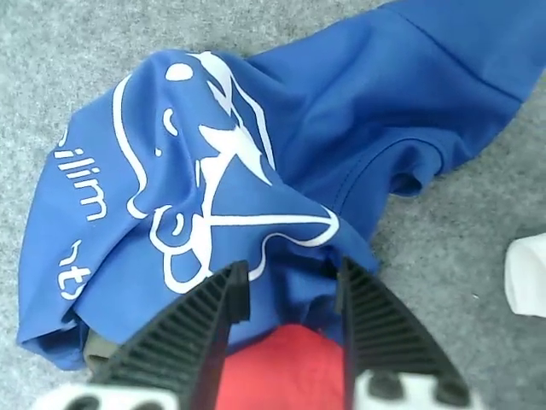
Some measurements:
The point at (x=464, y=372) lies at roughly 8.4 in from the camera.
Depth-wise, of the point at (x=319, y=100) and the point at (x=72, y=81), the nearer is the point at (x=319, y=100).
From the viewpoint of this photo, the point at (x=113, y=153) is 6.9 in away.
The camera sees the point at (x=75, y=277) at a depth of 6.9 in.
From the lens, the point at (x=373, y=322) is about 3.7 in away.
By my estimate, the point at (x=72, y=120) is 6.7 in from the camera.
Straight-line distance, the point at (x=464, y=372) to the point at (x=72, y=81): 10.9 in.
